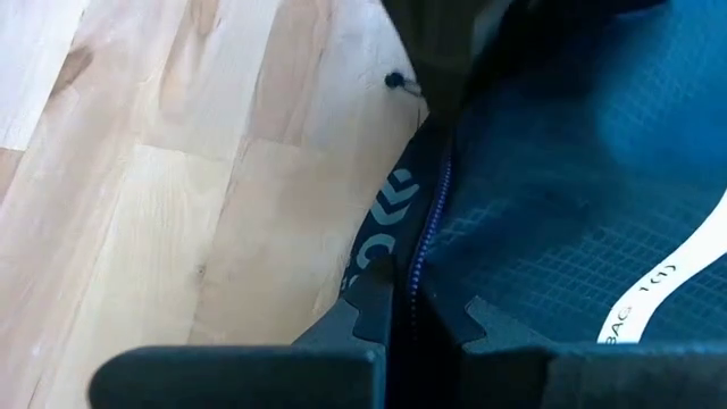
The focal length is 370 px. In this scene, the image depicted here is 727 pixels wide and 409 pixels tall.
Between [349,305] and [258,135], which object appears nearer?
[349,305]

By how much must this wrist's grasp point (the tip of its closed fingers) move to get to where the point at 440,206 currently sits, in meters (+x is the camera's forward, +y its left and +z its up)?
(0.011, -0.015, 0.019)

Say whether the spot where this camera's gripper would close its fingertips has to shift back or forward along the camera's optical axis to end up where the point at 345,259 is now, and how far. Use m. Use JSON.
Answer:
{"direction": "forward", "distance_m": 0.057}

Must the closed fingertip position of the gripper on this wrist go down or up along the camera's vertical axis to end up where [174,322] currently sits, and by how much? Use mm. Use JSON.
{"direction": "down", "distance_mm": 29}

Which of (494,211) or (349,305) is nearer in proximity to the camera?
(349,305)

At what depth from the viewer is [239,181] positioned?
0.169m

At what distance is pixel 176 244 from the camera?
158 millimetres

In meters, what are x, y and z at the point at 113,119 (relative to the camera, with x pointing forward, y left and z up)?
(0.168, 0.116, 0.040)

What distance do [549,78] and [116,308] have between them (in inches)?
7.71

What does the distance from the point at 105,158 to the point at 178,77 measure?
0.166ft

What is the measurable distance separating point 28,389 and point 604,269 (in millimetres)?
221

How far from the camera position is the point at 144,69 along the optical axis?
176 millimetres

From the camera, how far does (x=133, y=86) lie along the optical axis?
17.3cm

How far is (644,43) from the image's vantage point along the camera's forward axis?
0.137m

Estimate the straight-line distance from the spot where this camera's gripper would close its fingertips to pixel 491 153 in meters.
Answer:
0.058

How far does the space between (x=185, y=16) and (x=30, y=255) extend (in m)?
0.131

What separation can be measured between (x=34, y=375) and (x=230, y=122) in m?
0.128

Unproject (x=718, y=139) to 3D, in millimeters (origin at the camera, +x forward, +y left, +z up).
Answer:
(143, -139, 26)

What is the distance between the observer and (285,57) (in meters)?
0.188

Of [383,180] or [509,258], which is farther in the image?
[383,180]

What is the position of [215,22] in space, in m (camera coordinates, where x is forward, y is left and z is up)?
(0.188, 0.076, 0.095)

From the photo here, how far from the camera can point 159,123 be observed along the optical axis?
0.560 ft

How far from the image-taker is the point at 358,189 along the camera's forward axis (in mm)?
176

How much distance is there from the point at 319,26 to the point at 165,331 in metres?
0.164

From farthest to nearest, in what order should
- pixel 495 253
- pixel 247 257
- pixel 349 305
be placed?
pixel 247 257 → pixel 495 253 → pixel 349 305

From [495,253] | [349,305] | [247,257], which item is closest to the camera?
[349,305]

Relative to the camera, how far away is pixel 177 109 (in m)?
0.174
